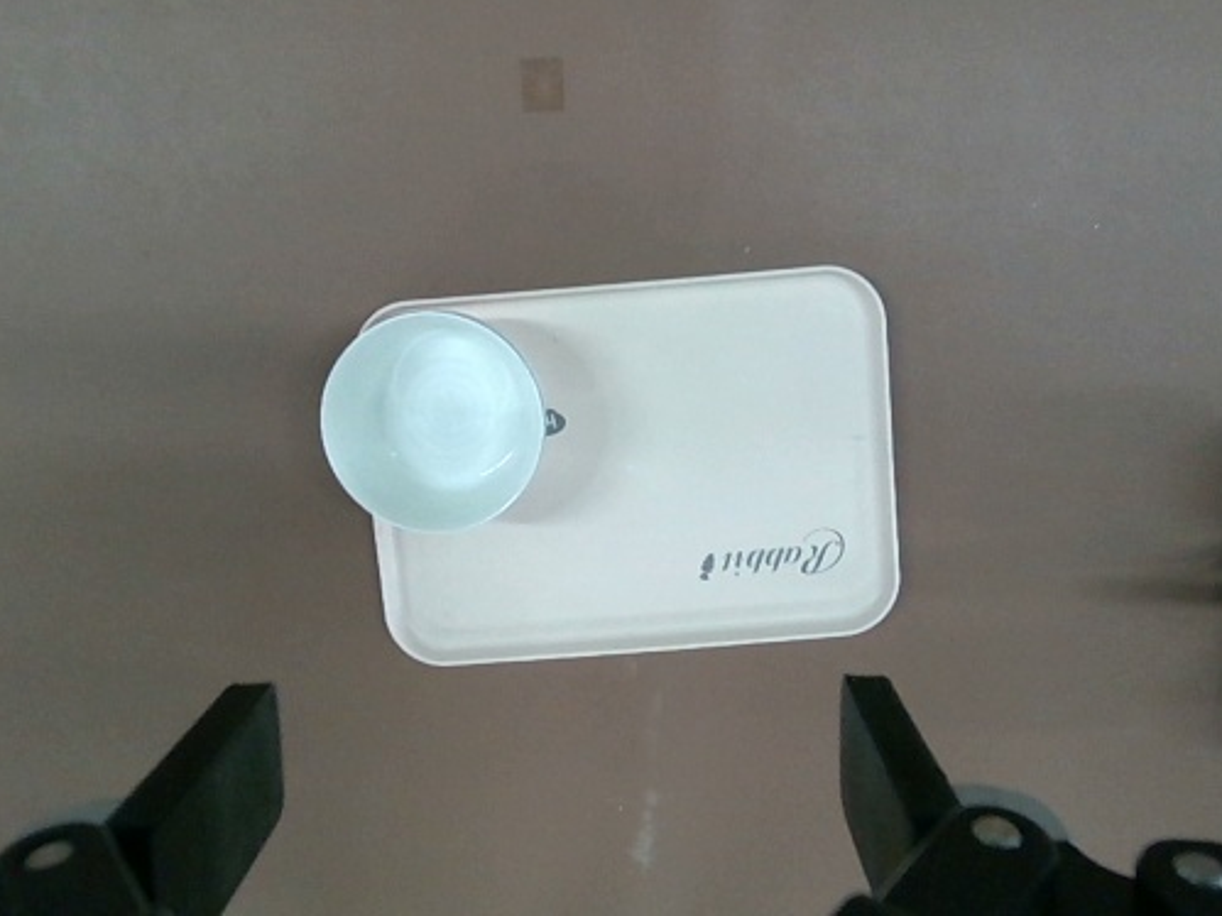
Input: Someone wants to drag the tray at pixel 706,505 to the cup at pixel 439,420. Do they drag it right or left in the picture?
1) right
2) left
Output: 2) left
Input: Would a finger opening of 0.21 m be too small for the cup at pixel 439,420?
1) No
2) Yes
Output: 1) No
